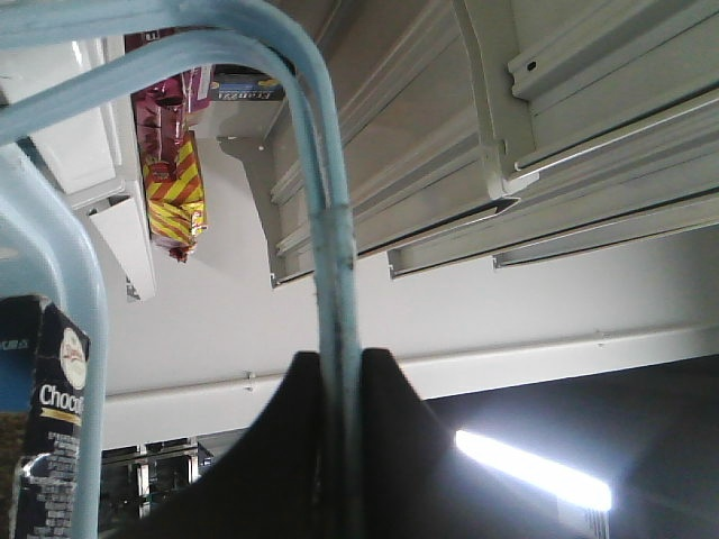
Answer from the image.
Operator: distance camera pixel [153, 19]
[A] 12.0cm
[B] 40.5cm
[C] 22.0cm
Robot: A
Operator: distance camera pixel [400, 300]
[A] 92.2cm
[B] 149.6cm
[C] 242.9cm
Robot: B
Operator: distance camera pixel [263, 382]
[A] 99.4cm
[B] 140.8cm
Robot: B
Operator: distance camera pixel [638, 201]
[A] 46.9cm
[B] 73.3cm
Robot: B
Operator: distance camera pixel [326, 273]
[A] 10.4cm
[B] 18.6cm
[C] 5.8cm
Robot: A
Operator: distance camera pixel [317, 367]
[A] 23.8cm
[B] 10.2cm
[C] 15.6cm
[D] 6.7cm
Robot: B
